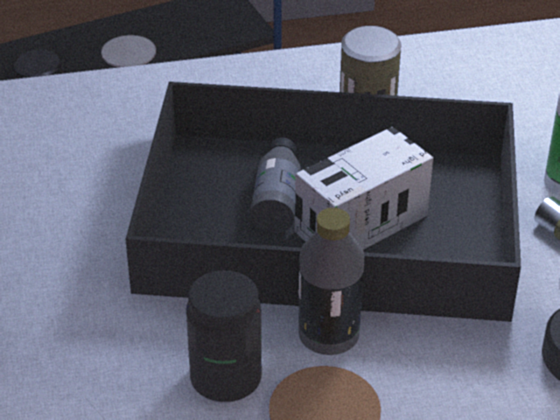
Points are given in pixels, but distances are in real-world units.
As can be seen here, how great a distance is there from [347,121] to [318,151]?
0.161 feet

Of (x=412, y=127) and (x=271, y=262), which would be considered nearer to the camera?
(x=271, y=262)

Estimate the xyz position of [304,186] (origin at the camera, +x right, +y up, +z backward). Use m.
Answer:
(0.025, 0.023, -1.351)

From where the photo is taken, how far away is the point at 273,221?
139.8cm

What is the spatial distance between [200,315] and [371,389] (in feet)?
0.617

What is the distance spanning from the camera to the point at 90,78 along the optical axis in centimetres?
161.9

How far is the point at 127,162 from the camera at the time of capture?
150.0 centimetres

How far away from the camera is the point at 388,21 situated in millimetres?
3047

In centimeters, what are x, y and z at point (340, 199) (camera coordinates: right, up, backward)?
(6.0, 1.1, -132.5)

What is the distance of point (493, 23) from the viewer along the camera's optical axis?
3.043 meters

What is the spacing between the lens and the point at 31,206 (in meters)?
1.444

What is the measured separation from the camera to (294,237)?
4.603 feet

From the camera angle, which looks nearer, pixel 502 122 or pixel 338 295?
pixel 338 295

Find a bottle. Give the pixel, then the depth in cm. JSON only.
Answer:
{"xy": [331, 285], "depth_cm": 122.1}

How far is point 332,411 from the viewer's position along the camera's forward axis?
4.020ft

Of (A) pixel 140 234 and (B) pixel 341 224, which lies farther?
(A) pixel 140 234

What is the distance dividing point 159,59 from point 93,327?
1215mm

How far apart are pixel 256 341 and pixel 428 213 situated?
1.025 feet
